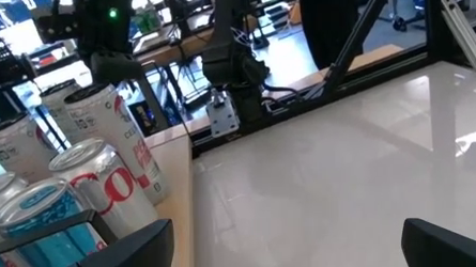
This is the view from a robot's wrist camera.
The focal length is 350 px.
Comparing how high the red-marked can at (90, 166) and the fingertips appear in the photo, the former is higher.
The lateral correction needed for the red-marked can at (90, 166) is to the left.
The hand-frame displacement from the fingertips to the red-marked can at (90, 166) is 6 inches left, 2 inches down and 8 inches forward.
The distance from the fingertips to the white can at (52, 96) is 15 inches.
